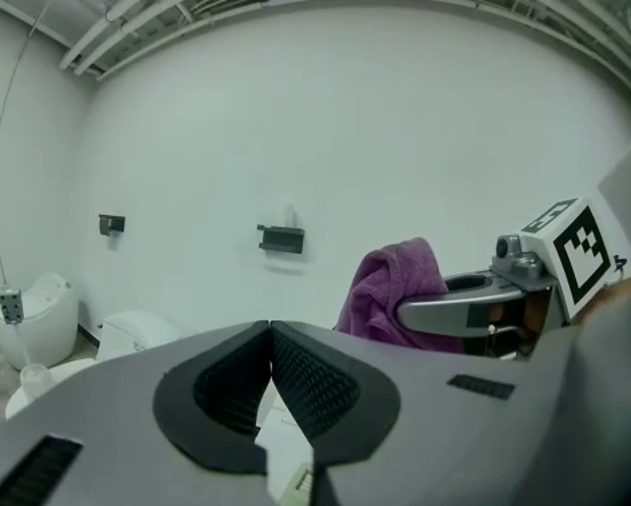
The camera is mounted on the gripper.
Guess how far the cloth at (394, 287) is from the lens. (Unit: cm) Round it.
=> 17 cm
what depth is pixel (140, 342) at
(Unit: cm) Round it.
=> 58 cm
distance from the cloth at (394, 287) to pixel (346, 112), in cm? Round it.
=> 84 cm
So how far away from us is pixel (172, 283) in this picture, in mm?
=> 878 mm
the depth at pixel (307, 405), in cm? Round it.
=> 8 cm
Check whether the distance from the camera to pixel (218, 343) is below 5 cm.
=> no
